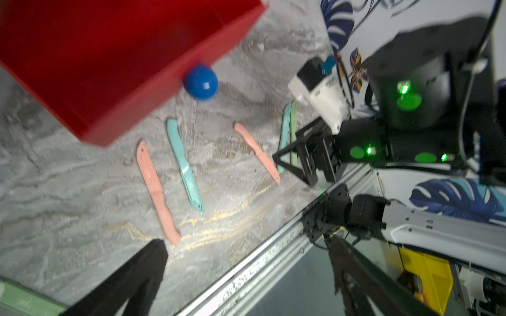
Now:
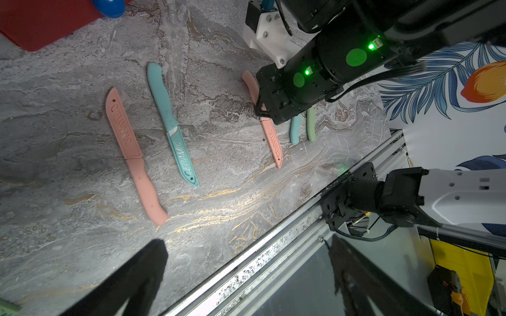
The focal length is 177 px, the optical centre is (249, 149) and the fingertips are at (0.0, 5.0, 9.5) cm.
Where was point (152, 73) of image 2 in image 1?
[170, 126]
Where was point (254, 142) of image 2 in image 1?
[248, 173]
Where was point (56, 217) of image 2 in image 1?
[101, 241]
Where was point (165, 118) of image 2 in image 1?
[180, 160]
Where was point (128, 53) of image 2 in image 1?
[152, 111]
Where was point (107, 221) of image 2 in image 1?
[136, 242]
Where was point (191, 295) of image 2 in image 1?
[198, 299]
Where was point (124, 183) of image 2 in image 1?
[149, 213]
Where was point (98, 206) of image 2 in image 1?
[130, 231]
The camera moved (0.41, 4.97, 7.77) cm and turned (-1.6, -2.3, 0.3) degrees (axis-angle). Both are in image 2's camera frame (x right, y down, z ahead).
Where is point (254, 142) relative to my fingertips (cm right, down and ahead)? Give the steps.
Match in image 1: (248, 173)
Lens distortion: small, but non-square pixels can throw off triangulation
Depth ≈ 30.7 cm
Right of the camera = (x − centre x) × depth ÷ focal length = (254 − 249) × 30.7 ÷ 177 = 0.9 cm
Down from the camera = (y − centre y) × depth ÷ focal length = (142 − 149) × 30.7 ÷ 177 = -1.2 cm
From the fingertips = (right, down, depth) − fingertips = (0.9, -1.2, 30.7) − (0.0, 5.0, 9.5) = (0.9, -6.2, 21.2) cm
Is that point where the fingertips would close? no
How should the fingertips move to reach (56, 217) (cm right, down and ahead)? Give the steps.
Match in image 1: (101, 241)
Lens distortion: small
Without the rotation = (101, 241) rotated by (1.6, 2.3, -0.3) degrees = (115, 233)
Disparity in x = 115 − 56 = 59 px
Pixels from centre = 115 − 249 = -134 px
Depth = (focal length × move right − pixels from centre × move ahead) ÷ disparity = (177 × 0.41 − (-134) × 7.77) ÷ 59 = (72.57 − (-1041.18)) ÷ 59 = 1113.75 ÷ 59 = 18.9 cm
Right of the camera ≈ -20.6 cm
Down from the camera ≈ 6.8 cm
From the fingertips = (right, down, depth) − fingertips = (-20.6, 6.8, 18.9) − (0.0, 5.0, 9.5) = (-20.6, 1.8, 9.4) cm
Is that point where the fingertips would close? no
